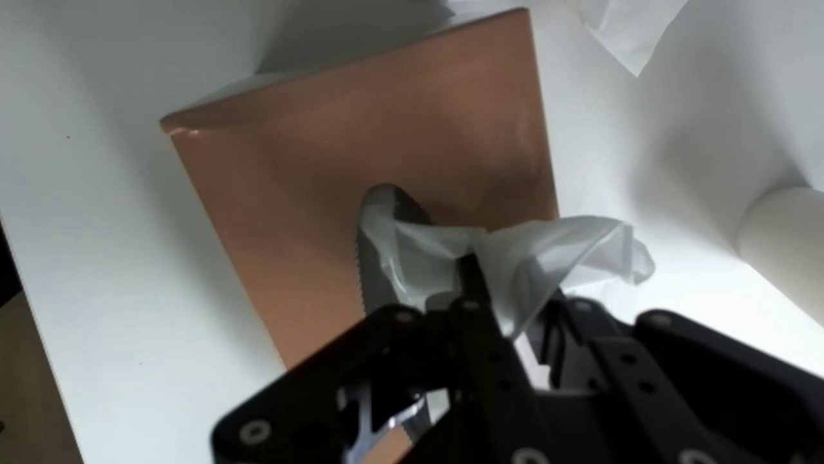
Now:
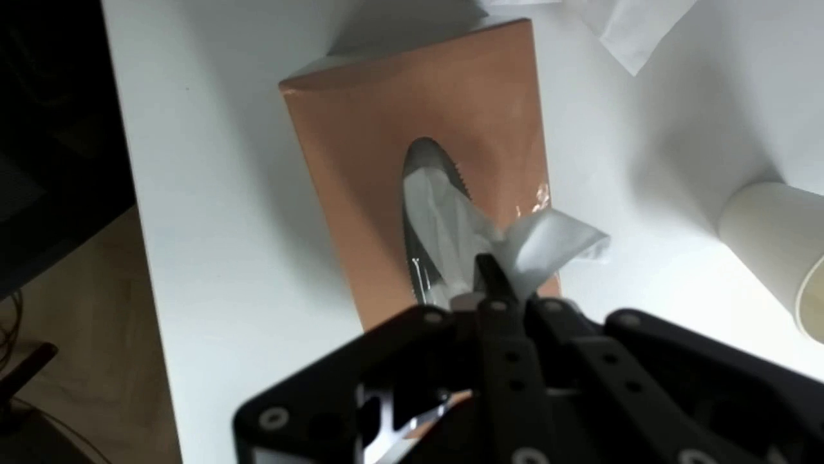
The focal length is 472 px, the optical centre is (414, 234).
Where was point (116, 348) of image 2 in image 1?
hidden
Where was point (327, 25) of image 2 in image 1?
[253, 36]
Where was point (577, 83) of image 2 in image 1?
[564, 88]
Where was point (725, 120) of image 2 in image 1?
[739, 120]
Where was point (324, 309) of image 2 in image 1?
hidden
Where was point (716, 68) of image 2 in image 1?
[726, 60]
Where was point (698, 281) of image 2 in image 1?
[716, 306]
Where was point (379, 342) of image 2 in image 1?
on the gripper
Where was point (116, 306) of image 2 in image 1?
hidden
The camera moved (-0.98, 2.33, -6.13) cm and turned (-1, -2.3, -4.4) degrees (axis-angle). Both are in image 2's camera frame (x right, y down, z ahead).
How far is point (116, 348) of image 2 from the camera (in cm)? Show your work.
Match in image 1: hidden, so can't triangulate
Estimated depth ≈ 134.2 cm
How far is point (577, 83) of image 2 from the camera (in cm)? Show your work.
Match in image 1: (564, 88)
Lens distortion: small
Corrected for the turn = (564, 88) rotated by (1, 2.3, 4.4) degrees = (597, 90)
Disparity in x = 597 − 577 = 20 px
Pixels from centre = 597 − 414 = 183 px
Depth = (focal length × move right − pixels from centre × move ahead) ÷ disparity = (472 × (-0.98) − 183 × (-6.13)) ÷ 20 = (-462.56 − (-1121.79)) ÷ 20 = 659.23 ÷ 20 = 33.0 cm
